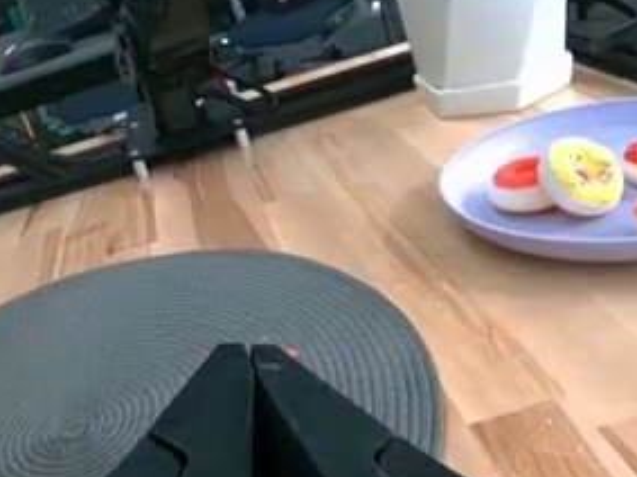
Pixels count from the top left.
the spot at (x=327, y=138) or the spot at (x=633, y=136) in front - the spot at (x=633, y=136)
the spot at (x=446, y=172) or the spot at (x=277, y=313) in front - the spot at (x=277, y=313)
the spot at (x=298, y=106) or the spot at (x=237, y=185) in front - the spot at (x=237, y=185)
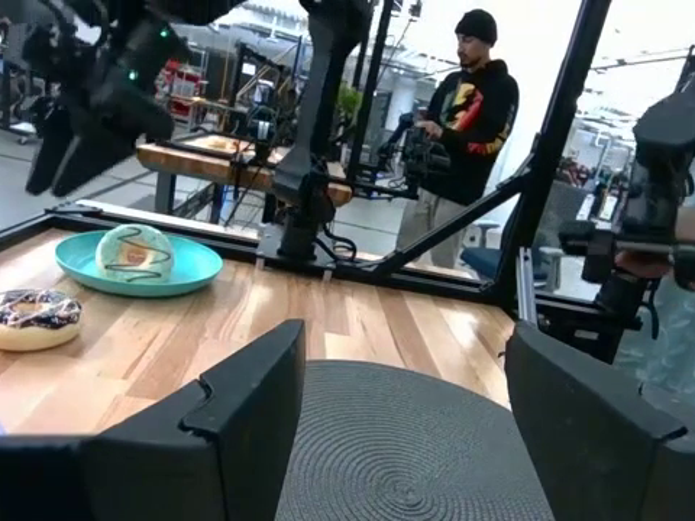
the spot at (x=219, y=291) or the spot at (x=523, y=294) in front - the spot at (x=219, y=291)
the spot at (x=637, y=99) or the spot at (x=184, y=207) in front - the spot at (x=184, y=207)
the spot at (x=477, y=411) or the spot at (x=309, y=99) in front - the spot at (x=477, y=411)
